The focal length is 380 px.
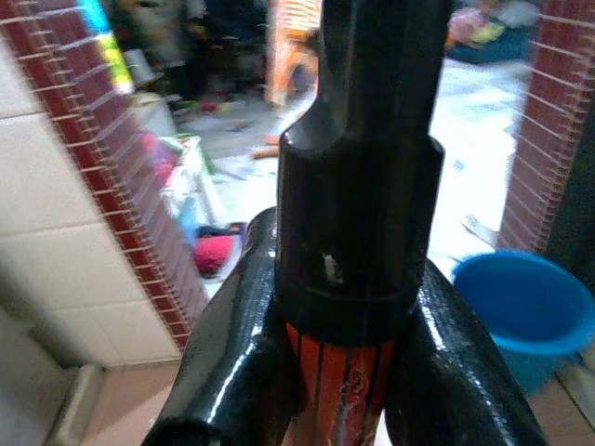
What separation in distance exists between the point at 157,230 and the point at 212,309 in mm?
888

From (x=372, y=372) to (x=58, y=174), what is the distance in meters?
0.838

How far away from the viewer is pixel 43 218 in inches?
31.65

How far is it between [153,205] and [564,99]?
89.5cm

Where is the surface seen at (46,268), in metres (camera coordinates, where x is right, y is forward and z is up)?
(-0.597, 0.888, -0.116)

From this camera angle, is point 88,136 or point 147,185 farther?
point 147,185

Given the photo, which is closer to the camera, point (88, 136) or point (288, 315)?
point (288, 315)

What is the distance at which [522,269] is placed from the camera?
881 millimetres

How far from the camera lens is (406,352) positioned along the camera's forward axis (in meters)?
0.061

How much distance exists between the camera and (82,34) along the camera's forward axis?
694 millimetres

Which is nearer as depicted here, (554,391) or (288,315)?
(288,315)

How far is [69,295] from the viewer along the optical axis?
37.00 inches

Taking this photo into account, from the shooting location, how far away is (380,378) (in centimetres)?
6.4

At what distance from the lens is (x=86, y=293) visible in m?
0.935

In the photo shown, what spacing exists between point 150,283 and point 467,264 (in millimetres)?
756

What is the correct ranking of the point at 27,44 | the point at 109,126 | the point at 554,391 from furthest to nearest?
the point at 554,391, the point at 109,126, the point at 27,44

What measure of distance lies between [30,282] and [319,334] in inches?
42.69

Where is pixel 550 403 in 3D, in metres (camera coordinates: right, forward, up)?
(0.571, 0.863, -0.421)

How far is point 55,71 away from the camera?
61.6 centimetres

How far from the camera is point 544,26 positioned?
30.18 inches

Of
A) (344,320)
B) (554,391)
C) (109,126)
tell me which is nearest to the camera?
(344,320)

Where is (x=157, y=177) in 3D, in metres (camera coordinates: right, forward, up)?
(-0.352, 0.935, 0.104)
